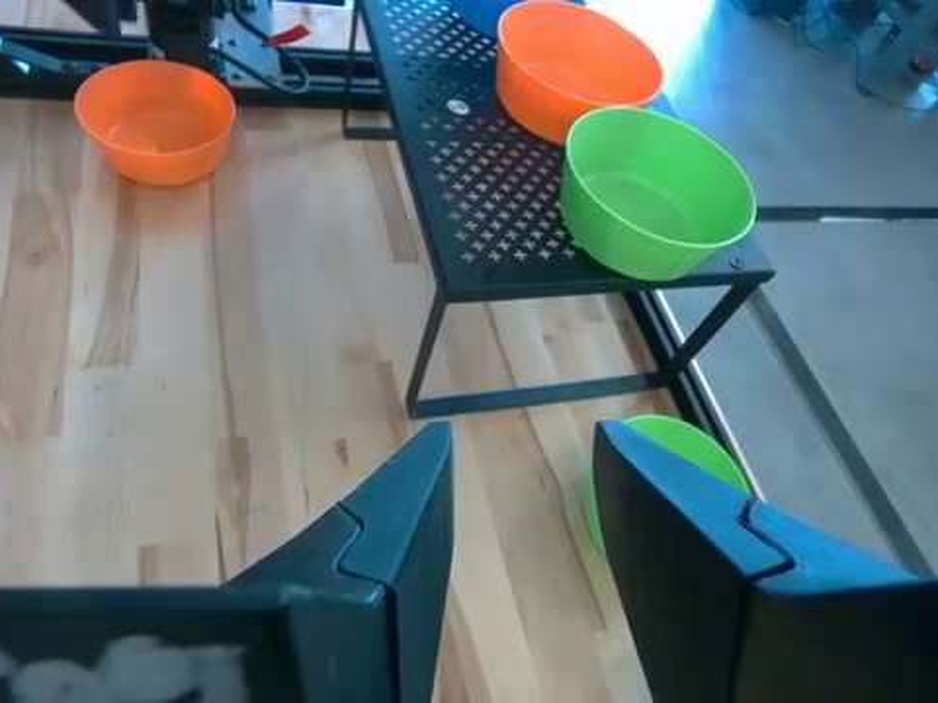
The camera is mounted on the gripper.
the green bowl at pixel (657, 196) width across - 0.11 m
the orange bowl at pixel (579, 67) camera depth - 0.46 m
